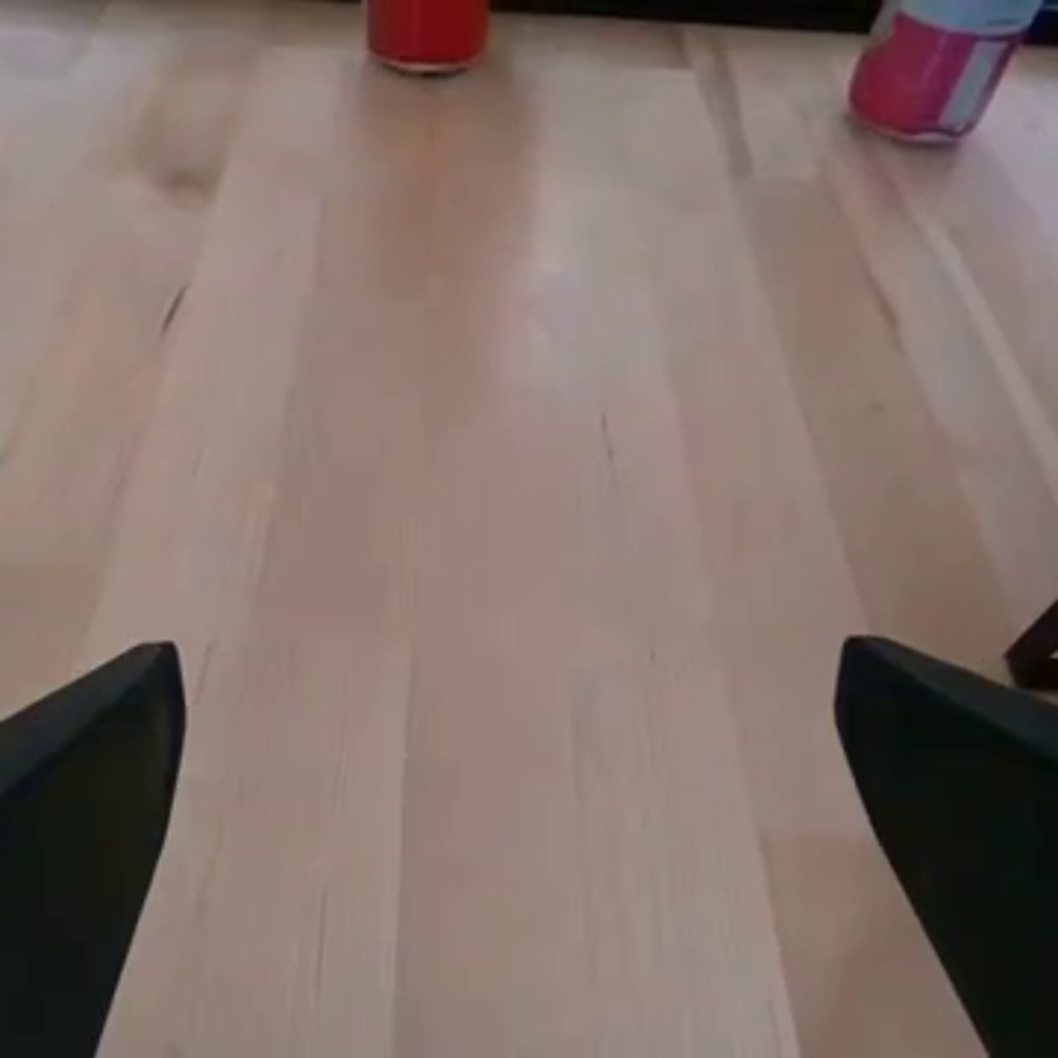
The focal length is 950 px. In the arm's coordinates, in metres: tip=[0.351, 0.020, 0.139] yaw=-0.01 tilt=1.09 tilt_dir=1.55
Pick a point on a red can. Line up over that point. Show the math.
Red can: pixel (436, 42)
Spot straight below the gripper: (441, 1016)
Gap right in the picture ≈ -0.001 m
Gap up in the picture ≈ 0.437 m
Picture right, in the arm's axes = (cos(yaw), sin(yaw)) = (cos(-0.01), sin(-0.01)) = (1.000, -0.010)
Picture up, in the arm's axes = (-sin(yaw), cos(yaw)) = (0.010, 1.000)
Move = gap right * picture right + gap up * picture up = -0.001 * (1.000, -0.010) + 0.437 * (0.010, 1.000) = (0.003, 0.437) m
New position = tip + move = (0.351, 0.020) + (0.003, 0.437) = (0.354, 0.457) m
Length of the move = sqrt(0.003^2 + 0.437^2) = 0.437 m
Lined up before the move (within 0.02 m)? 0.437 >= 0.02, so no
